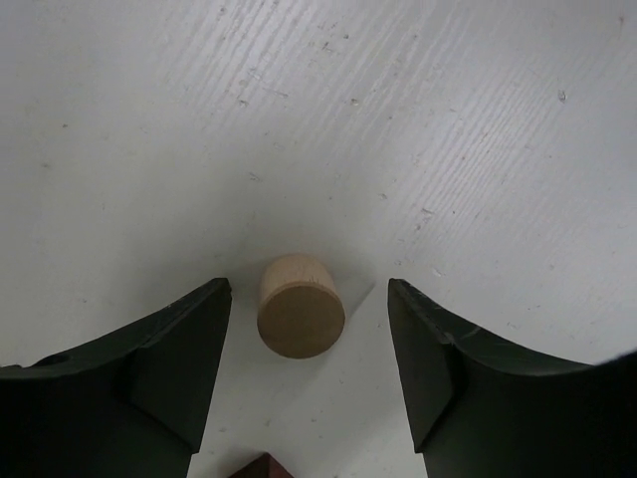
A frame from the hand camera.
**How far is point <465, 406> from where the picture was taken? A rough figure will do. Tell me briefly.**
I'd say 0.07 meters.

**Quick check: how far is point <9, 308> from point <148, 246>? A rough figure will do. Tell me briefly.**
approx 0.06 meters

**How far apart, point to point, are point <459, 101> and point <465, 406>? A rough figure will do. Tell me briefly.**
My estimate is 0.11 meters.

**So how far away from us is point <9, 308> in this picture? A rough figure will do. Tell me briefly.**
I'd say 0.14 meters.

